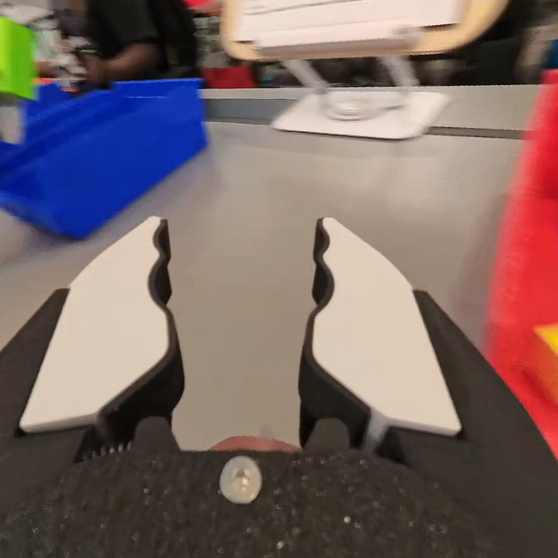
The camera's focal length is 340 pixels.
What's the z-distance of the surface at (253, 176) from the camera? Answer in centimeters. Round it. around 44 cm
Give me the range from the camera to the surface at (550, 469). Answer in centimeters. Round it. around 6 cm
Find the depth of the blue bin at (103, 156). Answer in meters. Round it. around 0.37 m
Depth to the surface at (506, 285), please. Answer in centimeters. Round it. around 15 cm
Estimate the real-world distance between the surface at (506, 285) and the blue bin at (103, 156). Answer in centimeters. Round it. around 40 cm
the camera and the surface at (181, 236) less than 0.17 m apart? nope
